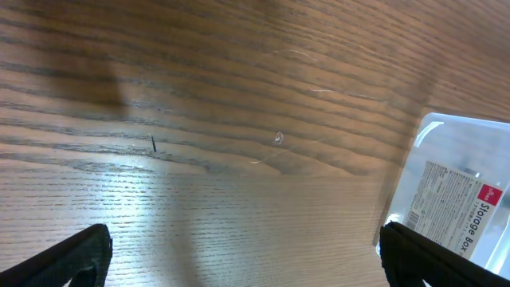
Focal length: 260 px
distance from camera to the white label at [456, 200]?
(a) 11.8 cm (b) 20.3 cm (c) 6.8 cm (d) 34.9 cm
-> b
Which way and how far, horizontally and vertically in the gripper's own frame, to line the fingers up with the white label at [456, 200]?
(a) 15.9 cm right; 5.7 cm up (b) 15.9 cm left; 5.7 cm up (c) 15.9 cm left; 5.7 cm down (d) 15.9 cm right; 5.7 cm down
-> d
